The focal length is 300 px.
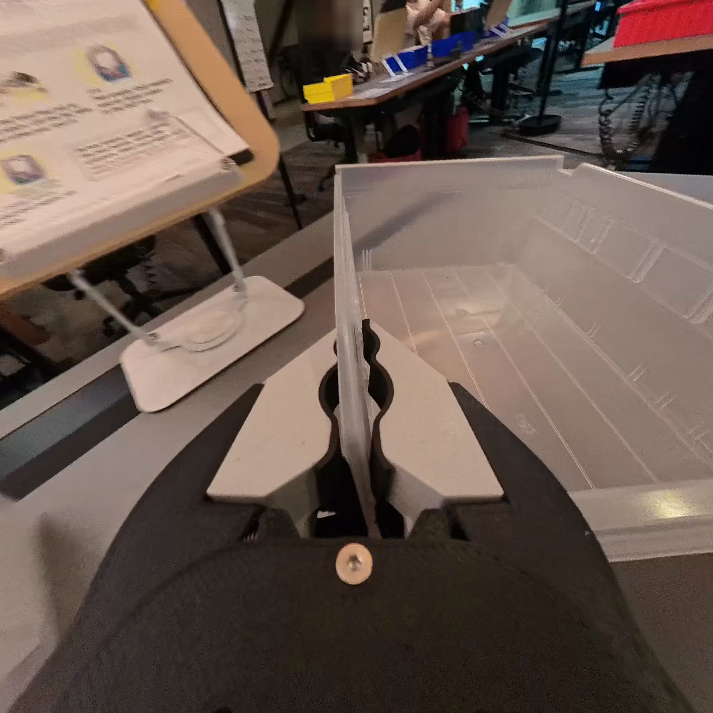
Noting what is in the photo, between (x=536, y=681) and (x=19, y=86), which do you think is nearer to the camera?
(x=536, y=681)

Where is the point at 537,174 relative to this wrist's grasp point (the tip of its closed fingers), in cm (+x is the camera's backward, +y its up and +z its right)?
(-12.3, 15.1, 16.6)

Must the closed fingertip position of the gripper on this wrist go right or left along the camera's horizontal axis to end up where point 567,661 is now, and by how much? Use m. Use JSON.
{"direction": "right", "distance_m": 0.028}

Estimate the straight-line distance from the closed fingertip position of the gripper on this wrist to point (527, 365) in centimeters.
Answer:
15.4

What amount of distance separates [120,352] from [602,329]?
22.00 inches

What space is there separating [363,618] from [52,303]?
3.476 m

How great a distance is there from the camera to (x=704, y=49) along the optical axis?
953 mm

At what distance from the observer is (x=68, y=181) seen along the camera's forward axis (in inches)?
10.12

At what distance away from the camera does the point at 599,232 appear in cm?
22.9

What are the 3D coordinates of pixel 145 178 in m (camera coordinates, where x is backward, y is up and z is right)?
(-0.271, 0.161, -0.191)

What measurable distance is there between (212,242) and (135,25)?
66.38 inches

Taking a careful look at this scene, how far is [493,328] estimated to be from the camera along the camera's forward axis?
10.24 inches

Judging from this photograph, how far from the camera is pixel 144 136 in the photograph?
0.283 m

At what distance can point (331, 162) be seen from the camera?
3.680 meters

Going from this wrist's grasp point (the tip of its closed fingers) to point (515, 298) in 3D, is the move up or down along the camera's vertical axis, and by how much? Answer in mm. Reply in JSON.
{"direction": "up", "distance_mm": 40}

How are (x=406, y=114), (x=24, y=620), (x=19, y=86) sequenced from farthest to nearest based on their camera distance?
1. (x=406, y=114)
2. (x=19, y=86)
3. (x=24, y=620)

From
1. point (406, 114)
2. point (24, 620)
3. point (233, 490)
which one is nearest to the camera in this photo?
point (233, 490)

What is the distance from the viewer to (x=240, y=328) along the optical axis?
40.1 cm

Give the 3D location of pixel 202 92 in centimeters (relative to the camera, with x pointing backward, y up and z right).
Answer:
(-31.0, 27.4, -15.9)

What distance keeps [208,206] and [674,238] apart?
36.9cm

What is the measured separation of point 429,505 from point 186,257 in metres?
3.029

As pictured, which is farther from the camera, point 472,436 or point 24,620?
point 24,620

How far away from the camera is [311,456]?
0.072m

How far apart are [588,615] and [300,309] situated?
1.266ft

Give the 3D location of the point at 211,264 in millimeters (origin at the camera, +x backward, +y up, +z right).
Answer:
(-2373, 729, -1148)

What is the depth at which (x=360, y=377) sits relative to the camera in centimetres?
12.0

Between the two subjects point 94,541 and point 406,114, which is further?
point 406,114
